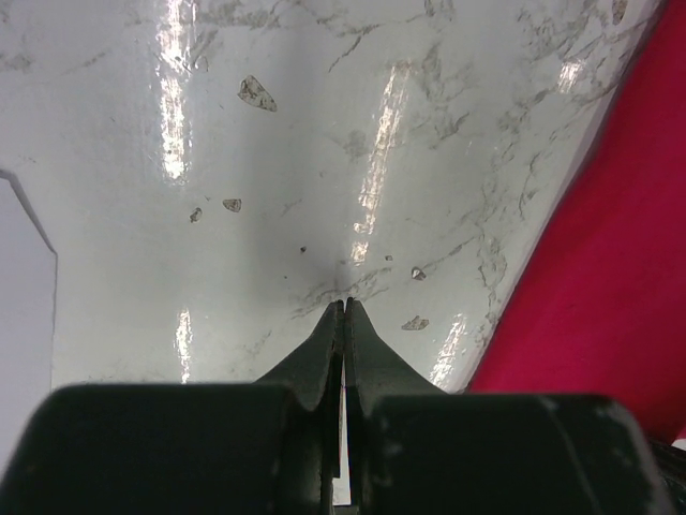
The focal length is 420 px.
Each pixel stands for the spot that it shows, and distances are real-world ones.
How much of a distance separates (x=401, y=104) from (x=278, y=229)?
2.12 inches

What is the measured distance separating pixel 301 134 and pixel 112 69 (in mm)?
50

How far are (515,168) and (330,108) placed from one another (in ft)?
0.21

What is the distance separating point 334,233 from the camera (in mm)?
141

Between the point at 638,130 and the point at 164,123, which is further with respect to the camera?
the point at 638,130

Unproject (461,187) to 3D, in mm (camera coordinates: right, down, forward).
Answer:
(37, -24, 139)

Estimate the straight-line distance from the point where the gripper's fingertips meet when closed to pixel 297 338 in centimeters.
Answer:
2.7

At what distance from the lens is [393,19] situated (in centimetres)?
10.9

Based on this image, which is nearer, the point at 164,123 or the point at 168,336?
the point at 164,123

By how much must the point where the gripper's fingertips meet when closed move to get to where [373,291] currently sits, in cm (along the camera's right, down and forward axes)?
(1.1, -0.7, 0.8)

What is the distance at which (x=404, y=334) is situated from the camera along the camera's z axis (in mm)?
173

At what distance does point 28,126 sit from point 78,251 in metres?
0.04

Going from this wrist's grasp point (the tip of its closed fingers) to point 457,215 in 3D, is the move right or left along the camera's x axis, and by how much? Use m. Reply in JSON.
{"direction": "right", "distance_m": 0.039}

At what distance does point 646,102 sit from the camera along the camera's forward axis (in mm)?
129

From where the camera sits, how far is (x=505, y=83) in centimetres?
12.3

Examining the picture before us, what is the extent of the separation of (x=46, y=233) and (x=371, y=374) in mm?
108

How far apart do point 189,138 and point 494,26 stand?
90 millimetres

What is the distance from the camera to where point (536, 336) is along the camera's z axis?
0.595ft

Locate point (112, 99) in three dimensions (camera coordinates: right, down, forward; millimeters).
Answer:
(-62, -42, 108)

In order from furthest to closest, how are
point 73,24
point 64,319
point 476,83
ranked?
point 64,319 → point 476,83 → point 73,24

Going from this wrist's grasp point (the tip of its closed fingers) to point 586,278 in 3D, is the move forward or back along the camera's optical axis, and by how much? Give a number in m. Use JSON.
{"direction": "forward", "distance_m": 0.019}

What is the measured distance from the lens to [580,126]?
0.13 meters

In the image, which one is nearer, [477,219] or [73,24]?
[73,24]

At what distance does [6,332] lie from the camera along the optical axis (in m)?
0.14

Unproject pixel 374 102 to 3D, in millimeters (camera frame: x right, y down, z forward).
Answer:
(7, -45, 120)

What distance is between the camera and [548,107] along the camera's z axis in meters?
0.13

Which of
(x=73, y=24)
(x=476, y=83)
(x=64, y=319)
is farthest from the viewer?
(x=64, y=319)
